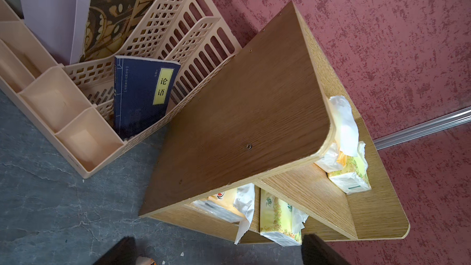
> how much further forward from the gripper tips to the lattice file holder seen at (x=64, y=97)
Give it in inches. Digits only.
11
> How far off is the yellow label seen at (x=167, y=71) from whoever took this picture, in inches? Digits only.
15
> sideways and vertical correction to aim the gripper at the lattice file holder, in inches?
12 left, 0 up
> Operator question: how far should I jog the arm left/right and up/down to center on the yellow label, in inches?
5 left, 2 up
